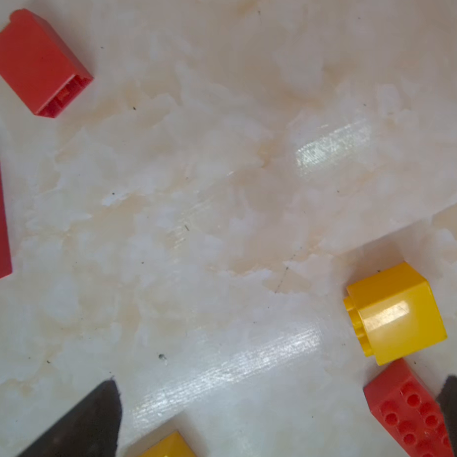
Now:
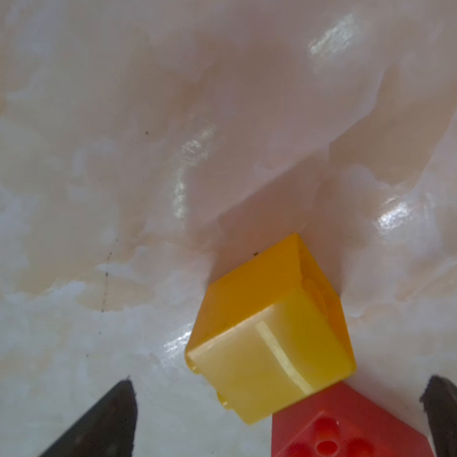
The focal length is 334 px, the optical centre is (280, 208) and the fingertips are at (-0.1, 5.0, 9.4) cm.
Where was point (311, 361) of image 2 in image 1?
[426, 328]
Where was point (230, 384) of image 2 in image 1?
[378, 333]
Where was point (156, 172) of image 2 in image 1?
[336, 213]
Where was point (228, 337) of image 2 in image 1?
[381, 306]
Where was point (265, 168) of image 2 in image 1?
[396, 222]
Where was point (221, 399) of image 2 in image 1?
[366, 347]
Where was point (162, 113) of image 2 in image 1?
[349, 182]
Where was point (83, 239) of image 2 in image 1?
[281, 244]
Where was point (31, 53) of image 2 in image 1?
[292, 142]
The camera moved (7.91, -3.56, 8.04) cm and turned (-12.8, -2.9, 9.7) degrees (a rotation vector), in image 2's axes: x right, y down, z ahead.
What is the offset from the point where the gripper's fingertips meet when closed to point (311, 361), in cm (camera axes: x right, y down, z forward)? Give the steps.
Match in image 1: (426, 328)
Lens distortion: small
With the camera's turn undone = (426, 328) rotated by (12.8, 2.9, -9.7) degrees = (451, 224)
Parallax in x = 451 - 311 = 140 px
Pixels from centre = 451 - 280 = 171 px
Depth = (focal length * move right - pixels from centre * move ahead) / parallax = (334 * 7.91 - 171 * 8.04) / 140 = (2641.94 - 1374.84) / 140 = 1267.1 / 140 = 9.1 cm
Right of the camera ≈ 0.9 cm
Down from the camera ≈ 3.9 cm
Offset = (right, down, depth) - fingertips = (0.9, 3.9, 9.1) - (-0.1, 5.0, 9.4) = (1.0, -1.1, -0.3) cm
Between the fingers? maybe
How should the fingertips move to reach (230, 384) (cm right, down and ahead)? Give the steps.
Match in image 1: (378, 333)
Lens distortion: small
With the camera's turn undone = (378, 333) rotated by (12.8, 2.9, -9.7) degrees = (404, 236)
Parallax in x = 404 - 230 = 174 px
Pixels from centre = 404 - 280 = 124 px
Depth = (focal length * move right - pixels from centre * move ahead) / parallax = (334 * 7.91 - 124 * 8.04) / 174 = (2641.94 - 996.96) / 174 = 1644.98 / 174 = 9.5 cm
Right of the camera ≈ -1.4 cm
Down from the camera ≈ 4.7 cm
Offset = (right, down, depth) - fingertips = (-1.4, 4.7, 9.5) - (-0.1, 5.0, 9.4) = (-1.3, -0.3, 0.1) cm
Between the fingers? yes
